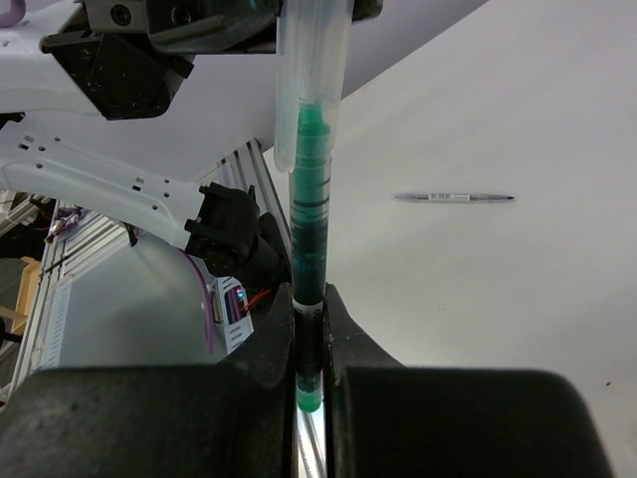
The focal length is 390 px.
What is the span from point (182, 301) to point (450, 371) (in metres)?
0.611

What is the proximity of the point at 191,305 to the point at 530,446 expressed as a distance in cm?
59.7

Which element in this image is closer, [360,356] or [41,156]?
[360,356]

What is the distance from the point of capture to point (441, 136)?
0.517 metres

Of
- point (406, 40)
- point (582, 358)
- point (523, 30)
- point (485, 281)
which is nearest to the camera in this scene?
point (582, 358)

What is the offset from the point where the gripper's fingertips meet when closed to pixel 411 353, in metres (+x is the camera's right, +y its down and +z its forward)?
(0.097, 0.093, 0.241)

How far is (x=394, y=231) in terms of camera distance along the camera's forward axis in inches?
18.74

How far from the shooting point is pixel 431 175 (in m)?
0.492

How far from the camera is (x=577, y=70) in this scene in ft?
1.533

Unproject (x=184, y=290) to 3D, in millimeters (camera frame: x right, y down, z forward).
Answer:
(-207, 79, 610)

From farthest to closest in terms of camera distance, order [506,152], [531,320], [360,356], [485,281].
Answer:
[506,152] > [485,281] > [531,320] > [360,356]

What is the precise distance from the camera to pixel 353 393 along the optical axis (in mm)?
37

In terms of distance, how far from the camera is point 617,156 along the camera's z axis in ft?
1.281

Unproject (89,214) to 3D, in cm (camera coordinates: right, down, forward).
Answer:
(-54.0, -6.0, 91.7)

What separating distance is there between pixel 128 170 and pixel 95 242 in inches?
20.47

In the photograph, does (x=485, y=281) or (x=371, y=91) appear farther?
(x=371, y=91)

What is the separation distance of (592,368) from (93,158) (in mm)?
493

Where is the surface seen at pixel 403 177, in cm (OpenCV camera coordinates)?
(11.4, -8.2, 51.2)

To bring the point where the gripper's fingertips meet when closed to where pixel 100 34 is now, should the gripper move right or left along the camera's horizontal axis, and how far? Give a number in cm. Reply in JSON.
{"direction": "left", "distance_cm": 12.0}

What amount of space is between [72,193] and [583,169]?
1.707 feet

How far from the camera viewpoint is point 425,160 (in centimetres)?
50.9

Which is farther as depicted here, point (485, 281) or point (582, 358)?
point (485, 281)

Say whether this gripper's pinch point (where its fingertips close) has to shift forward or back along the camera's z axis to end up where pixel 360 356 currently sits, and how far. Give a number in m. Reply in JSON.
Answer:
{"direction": "back", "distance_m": 0.067}

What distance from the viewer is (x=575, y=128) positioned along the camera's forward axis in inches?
16.89

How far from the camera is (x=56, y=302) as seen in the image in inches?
30.74

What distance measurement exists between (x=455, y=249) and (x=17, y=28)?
413mm

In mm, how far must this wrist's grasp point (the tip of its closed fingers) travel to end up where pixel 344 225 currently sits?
375
